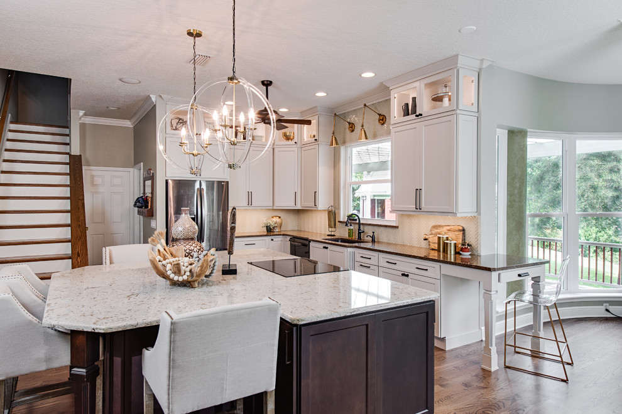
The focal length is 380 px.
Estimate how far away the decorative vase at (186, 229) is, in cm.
252.5
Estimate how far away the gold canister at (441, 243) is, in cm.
402.3
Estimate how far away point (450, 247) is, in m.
3.869
